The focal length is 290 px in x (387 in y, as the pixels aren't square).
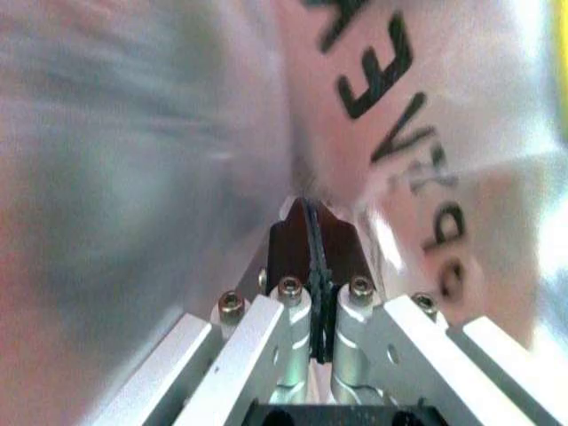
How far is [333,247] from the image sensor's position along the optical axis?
112 millimetres

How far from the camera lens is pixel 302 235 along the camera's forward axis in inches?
4.61

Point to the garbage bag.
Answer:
[177,143]
